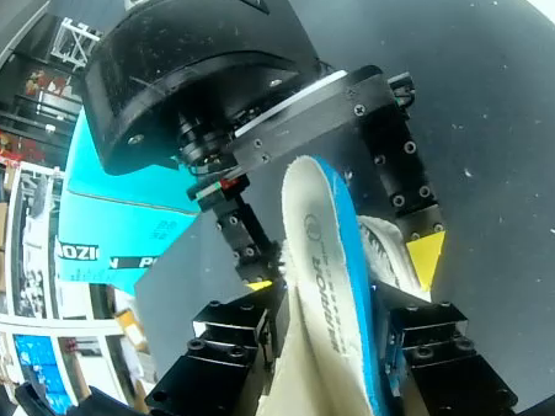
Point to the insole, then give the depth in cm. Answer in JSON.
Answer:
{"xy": [318, 244], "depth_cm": 10.9}

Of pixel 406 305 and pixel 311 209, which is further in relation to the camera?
pixel 311 209

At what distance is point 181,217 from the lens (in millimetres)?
273

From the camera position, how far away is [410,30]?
0.494 ft

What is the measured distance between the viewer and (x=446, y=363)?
5.2 centimetres

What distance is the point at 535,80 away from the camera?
8.8 cm

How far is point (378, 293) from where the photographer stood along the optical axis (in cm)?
9.3

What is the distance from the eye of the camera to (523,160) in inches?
3.83

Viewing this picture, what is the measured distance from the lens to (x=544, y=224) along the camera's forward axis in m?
0.09

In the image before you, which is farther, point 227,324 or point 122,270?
point 122,270

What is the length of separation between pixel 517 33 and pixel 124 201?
1.163 feet

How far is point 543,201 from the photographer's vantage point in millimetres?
88

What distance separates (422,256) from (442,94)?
0.11 m

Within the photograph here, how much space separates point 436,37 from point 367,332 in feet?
0.66

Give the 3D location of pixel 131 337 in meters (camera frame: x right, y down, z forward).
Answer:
(-0.997, 0.838, 1.352)

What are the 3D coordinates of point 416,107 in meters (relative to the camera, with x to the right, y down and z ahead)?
(0.090, -0.067, 0.145)

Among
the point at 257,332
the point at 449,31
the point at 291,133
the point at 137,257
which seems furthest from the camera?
the point at 137,257

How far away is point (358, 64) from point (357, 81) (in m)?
0.12
